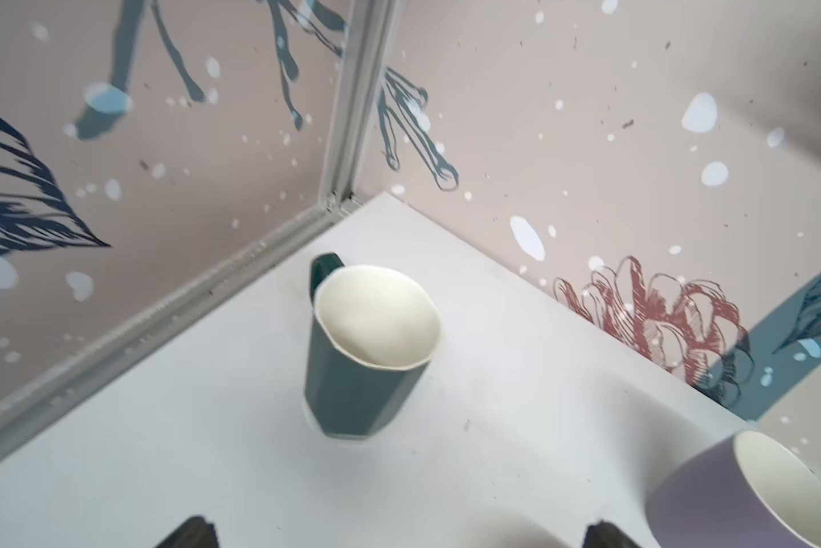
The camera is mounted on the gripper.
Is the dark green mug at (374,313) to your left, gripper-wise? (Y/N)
Y
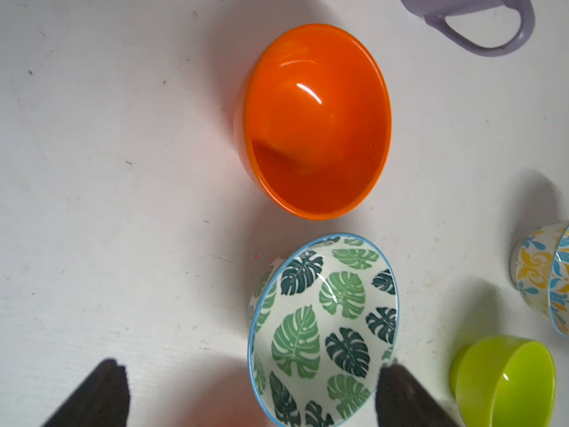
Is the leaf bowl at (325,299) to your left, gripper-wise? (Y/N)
N
